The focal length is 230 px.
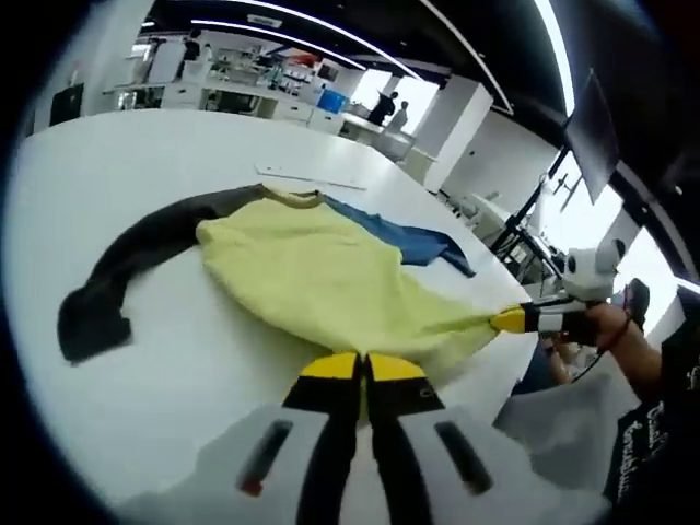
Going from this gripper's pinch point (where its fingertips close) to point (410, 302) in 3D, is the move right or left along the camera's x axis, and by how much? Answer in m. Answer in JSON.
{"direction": "right", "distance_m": 0.071}

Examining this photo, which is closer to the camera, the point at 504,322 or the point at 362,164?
the point at 504,322

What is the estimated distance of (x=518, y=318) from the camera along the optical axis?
0.735 ft

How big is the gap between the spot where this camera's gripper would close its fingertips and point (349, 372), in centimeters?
3.2

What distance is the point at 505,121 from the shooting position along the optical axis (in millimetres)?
3847

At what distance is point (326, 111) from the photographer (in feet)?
7.669

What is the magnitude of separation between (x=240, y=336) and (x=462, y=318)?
250mm

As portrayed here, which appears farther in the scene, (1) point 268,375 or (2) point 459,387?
(2) point 459,387

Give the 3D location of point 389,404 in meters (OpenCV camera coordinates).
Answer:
(0.011, 0.052, 0.070)

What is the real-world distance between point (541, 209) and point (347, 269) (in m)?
0.927

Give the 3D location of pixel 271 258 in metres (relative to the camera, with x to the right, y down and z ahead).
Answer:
(-0.104, 0.002, 0.258)

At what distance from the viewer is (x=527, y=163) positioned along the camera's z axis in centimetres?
365.8

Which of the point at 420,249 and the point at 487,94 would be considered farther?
the point at 487,94

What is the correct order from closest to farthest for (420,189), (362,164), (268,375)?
(268,375)
(362,164)
(420,189)

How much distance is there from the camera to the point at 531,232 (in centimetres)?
74.1

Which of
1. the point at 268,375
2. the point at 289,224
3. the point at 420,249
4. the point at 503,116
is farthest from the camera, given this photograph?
the point at 503,116

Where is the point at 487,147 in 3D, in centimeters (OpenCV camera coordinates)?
(292.7, -253.8, 429.4)

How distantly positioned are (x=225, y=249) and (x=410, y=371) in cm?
23.3

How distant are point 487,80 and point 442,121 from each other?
4.545 ft

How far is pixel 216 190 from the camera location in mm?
324

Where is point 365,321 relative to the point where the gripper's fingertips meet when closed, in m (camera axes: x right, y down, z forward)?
(0.009, 0.021, 0.128)

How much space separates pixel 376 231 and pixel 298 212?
6.30 inches

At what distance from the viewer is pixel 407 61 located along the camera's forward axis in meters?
4.284

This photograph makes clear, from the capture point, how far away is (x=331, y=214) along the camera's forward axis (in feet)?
1.332

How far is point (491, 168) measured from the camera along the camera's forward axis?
14.142ft

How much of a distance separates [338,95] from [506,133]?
403.8 centimetres

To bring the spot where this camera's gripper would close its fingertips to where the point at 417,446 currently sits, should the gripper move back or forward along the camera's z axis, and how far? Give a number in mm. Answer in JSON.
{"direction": "back", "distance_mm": 78}
